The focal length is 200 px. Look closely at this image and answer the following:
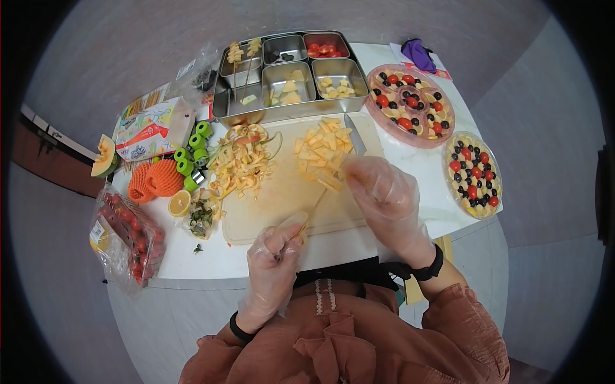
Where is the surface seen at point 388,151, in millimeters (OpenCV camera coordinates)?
(163, -91, 384)

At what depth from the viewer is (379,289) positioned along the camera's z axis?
0.395 metres

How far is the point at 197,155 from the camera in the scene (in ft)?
1.183

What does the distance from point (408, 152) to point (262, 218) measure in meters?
0.333

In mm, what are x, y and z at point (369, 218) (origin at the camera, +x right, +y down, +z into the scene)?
(72, 27, 230)

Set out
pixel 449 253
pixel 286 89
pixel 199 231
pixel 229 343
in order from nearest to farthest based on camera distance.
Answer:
pixel 229 343 → pixel 199 231 → pixel 286 89 → pixel 449 253

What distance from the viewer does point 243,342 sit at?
236 millimetres

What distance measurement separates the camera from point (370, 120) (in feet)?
1.299

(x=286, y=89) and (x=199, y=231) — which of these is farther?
(x=286, y=89)

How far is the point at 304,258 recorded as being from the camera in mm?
344

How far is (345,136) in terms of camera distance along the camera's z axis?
359 mm

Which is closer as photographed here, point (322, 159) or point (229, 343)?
point (229, 343)

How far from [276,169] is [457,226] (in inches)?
16.12

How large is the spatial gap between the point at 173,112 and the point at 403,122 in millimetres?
502

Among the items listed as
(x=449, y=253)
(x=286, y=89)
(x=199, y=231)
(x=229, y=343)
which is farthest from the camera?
(x=449, y=253)

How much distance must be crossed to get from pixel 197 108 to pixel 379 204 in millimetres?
483

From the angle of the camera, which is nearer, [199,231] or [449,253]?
[199,231]

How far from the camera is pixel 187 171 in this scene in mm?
346

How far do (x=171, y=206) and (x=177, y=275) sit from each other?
151 mm

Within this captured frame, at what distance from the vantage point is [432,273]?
243 mm

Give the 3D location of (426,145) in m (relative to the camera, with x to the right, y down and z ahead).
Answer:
(0.260, -0.112, 0.377)

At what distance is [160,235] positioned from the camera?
0.326 meters

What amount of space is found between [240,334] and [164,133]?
394 millimetres
